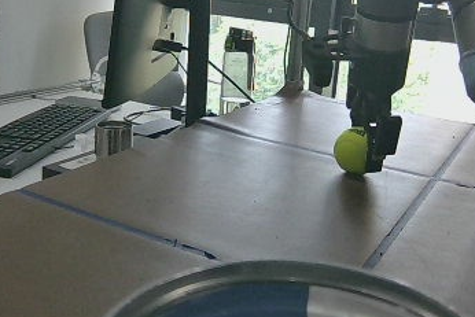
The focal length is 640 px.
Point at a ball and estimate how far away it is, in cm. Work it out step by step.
Pixel: (349, 151)
Endpoints: (350, 128), (350, 172)
Apparent size = 172 - 128 = 44 px
Real size ≈ 6.0 cm
Depth = focal length × real size / apparent size = 640 × 6.0 / 44 = 87.3 cm
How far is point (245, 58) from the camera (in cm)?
137.5
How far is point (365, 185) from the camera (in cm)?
85.5
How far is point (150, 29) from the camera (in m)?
1.140
